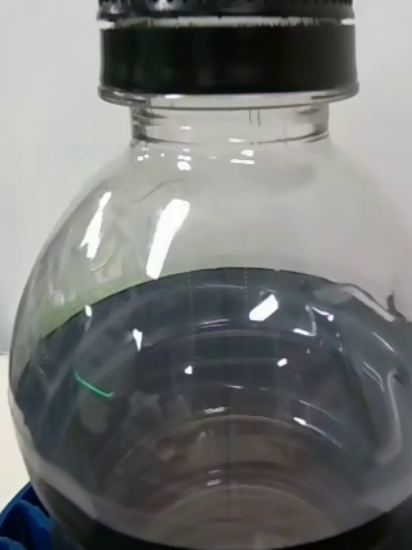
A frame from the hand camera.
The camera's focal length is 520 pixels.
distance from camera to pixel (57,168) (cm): 69.8
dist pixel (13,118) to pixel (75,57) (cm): 19.0
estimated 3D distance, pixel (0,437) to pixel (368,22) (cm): 69.9
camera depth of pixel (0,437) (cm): 74.6
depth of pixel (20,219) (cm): 81.8
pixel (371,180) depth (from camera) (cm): 36.0
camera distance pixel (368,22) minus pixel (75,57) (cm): -26.8
